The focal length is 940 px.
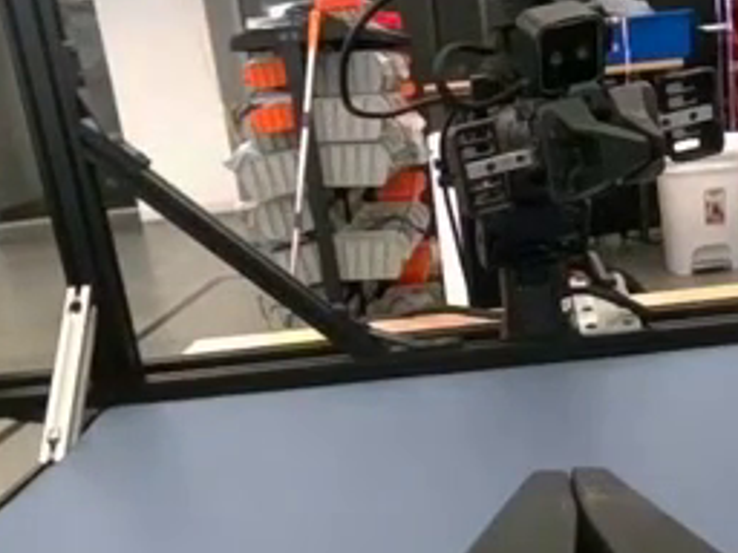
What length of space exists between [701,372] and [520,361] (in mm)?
148

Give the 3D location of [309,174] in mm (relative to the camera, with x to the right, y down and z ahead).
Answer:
(-163, -296, 2803)

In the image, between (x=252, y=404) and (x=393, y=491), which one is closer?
(x=393, y=491)

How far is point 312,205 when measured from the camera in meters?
2.851

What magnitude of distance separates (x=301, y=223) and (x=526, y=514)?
2786 millimetres

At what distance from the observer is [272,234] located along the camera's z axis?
2.954 metres

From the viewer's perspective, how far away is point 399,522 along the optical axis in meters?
0.518

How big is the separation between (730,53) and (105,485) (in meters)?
3.689

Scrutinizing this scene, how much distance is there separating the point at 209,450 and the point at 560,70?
358mm

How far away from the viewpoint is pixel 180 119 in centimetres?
477.9

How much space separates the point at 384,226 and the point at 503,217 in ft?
7.536

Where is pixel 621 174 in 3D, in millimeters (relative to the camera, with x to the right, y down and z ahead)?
(148, -59, 534)

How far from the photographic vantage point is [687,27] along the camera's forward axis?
12.357 ft

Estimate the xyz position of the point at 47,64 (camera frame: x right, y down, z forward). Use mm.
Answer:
(-241, -160, 752)

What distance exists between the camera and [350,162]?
2.825 metres

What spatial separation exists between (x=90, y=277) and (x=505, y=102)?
0.372 metres

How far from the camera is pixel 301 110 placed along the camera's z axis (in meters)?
2.756

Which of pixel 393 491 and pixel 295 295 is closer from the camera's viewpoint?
pixel 393 491

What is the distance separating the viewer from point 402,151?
283.4cm

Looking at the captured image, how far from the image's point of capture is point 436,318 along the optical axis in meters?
0.866
